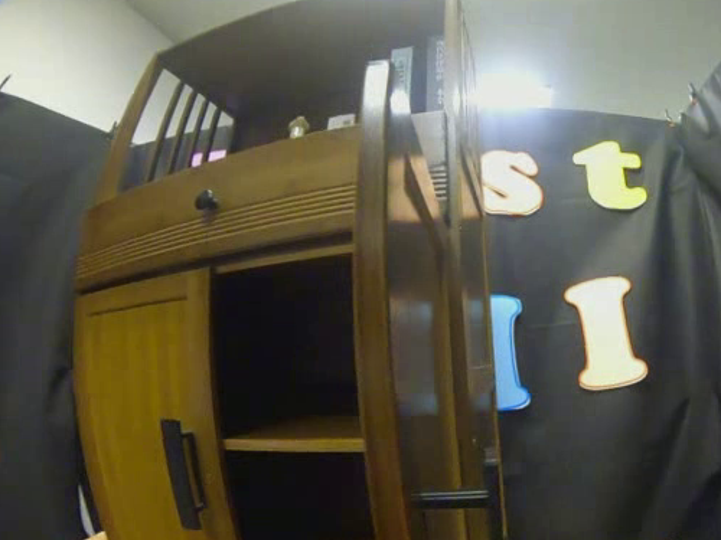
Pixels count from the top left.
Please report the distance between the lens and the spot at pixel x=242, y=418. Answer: 59.9 cm.
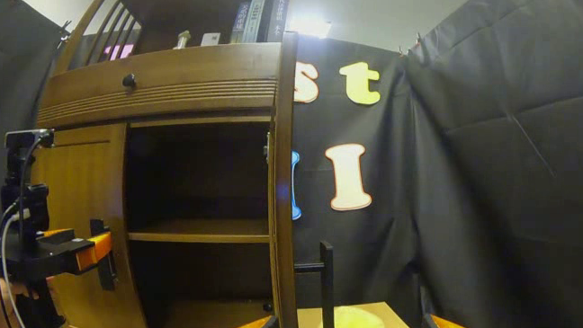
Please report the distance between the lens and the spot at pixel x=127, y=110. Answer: 47.6 cm.
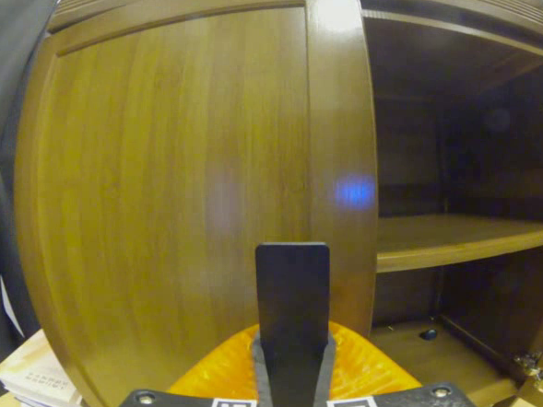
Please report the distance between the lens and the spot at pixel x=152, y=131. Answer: 17.5 cm.
